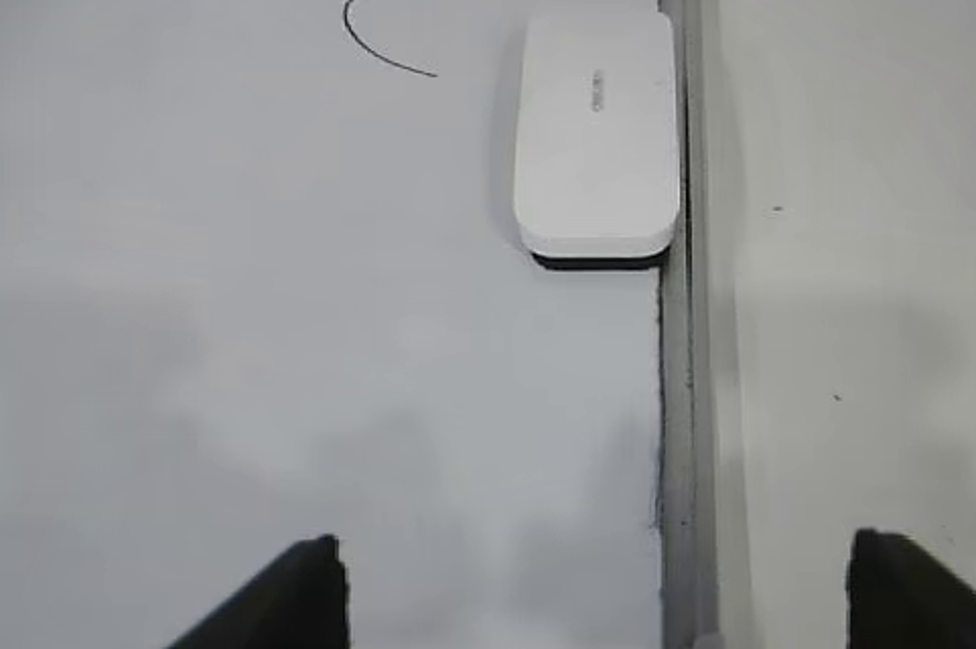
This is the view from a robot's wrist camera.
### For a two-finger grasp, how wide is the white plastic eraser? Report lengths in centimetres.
The real-world width of the white plastic eraser is close to 6.4 cm.

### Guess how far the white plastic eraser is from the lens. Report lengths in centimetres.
The distance from the camera to the white plastic eraser is 38.2 cm.

